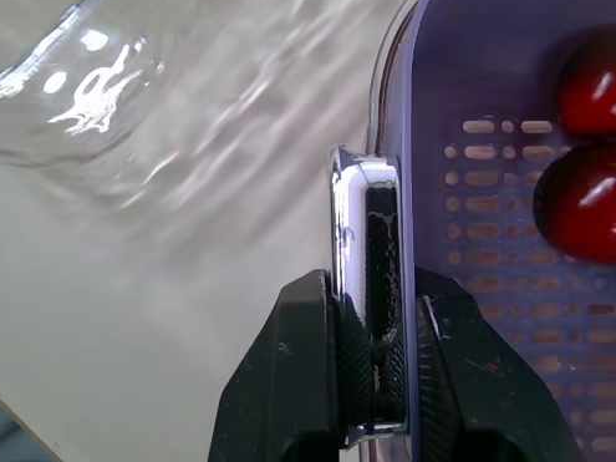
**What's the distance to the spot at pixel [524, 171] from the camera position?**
15 centimetres

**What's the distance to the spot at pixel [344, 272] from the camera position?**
8 centimetres

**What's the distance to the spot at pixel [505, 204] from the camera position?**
15 centimetres

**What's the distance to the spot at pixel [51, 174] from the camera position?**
17 centimetres

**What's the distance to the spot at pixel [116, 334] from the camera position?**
17 centimetres

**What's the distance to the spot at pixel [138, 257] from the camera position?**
17 centimetres

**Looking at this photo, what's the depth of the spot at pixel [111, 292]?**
17 centimetres

